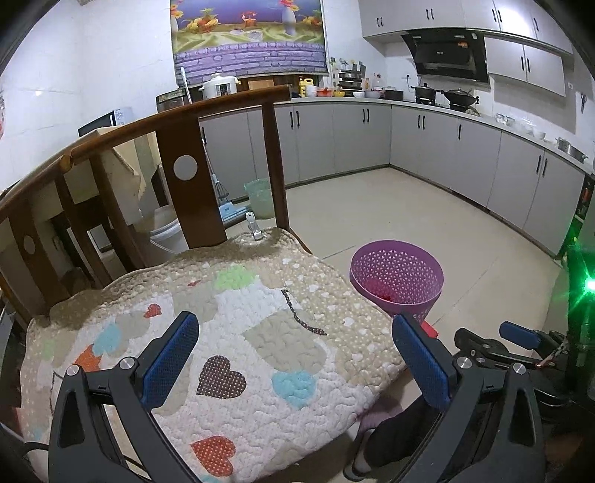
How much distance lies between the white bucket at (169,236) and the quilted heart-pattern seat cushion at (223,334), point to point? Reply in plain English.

Measured in 3D, the distance from the white bucket at (169,236) to the quilted heart-pattern seat cushion at (223,334) is 0.73 metres.

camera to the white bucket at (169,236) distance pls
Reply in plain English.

The z-distance from the camera to the white bucket at (169,236) is 0.89 metres.

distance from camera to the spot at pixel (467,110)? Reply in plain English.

In this image, the depth of the spot at pixel (467,110) is roughly 1.26 metres.

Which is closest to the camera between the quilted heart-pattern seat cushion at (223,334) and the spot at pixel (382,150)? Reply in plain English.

Of the spot at pixel (382,150) and the quilted heart-pattern seat cushion at (223,334), the one nearer the lens is the quilted heart-pattern seat cushion at (223,334).

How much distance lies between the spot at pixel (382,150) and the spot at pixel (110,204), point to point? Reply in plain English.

Straight-line distance, the spot at pixel (382,150) to the spot at pixel (110,204): 2.36 metres.

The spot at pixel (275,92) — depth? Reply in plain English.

Looking through the camera, the spot at pixel (275,92) is about 0.35 metres away.

